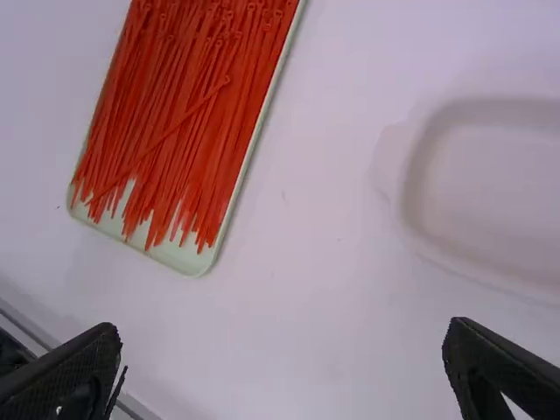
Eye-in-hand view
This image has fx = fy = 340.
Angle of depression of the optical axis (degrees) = 66
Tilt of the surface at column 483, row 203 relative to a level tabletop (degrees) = 0
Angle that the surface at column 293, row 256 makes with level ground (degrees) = 0
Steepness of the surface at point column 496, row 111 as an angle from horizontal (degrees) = 70
